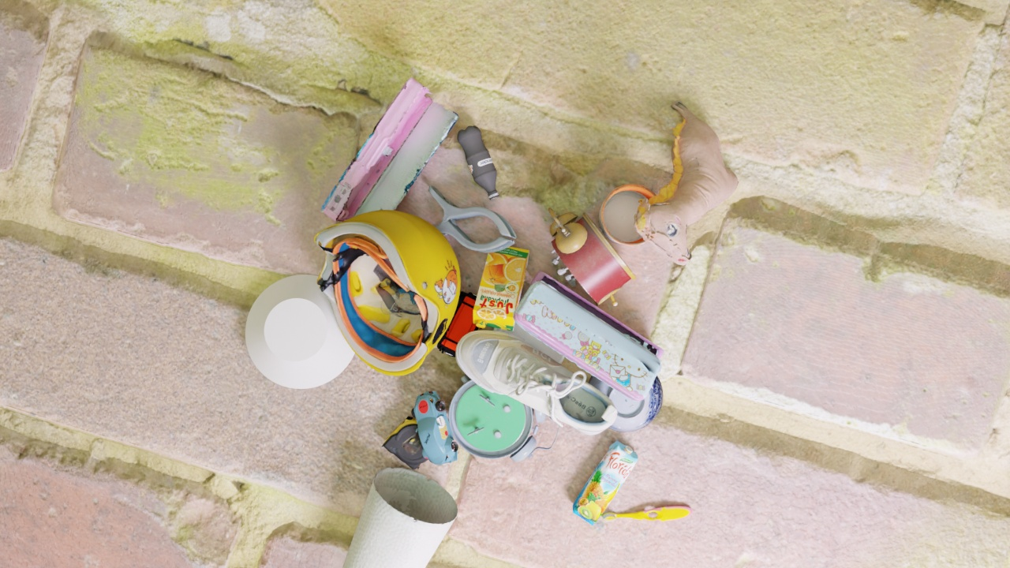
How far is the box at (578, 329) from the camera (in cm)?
101.1
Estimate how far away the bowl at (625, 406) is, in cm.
106.1
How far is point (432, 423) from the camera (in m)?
1.03
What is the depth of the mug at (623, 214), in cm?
101.4
